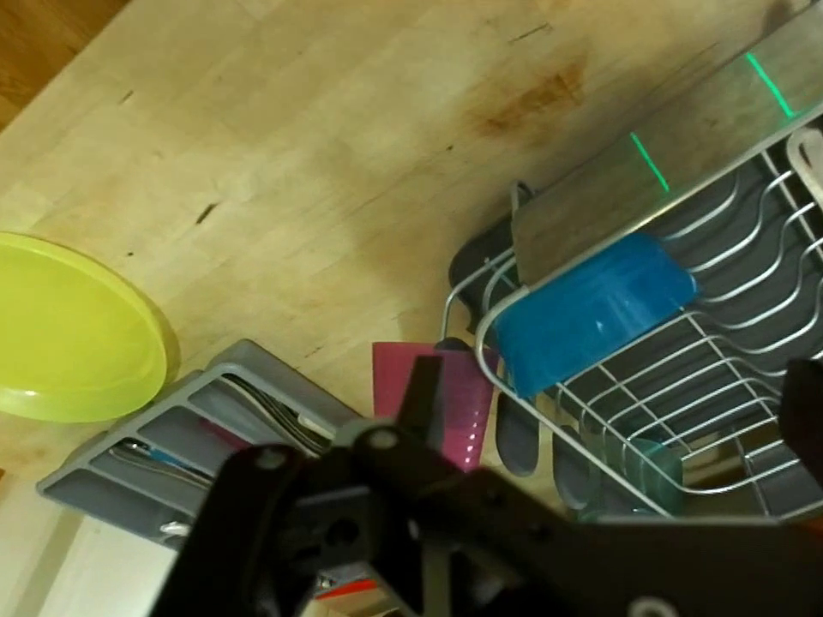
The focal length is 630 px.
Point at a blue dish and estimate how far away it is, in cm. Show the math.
Location: (594, 309)
Opposite edges: (505, 363), (675, 260)
Span in pixels = √((675 − 505)² + (363 − 260)²) = 199 px
Actual span ≈ 10.2 cm
Depth = focal length × actual span ÷ span in pixels = 630 × 10.2 ÷ 199 = 32.3 cm
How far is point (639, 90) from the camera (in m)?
0.37
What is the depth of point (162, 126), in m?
0.37
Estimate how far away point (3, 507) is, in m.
1.66
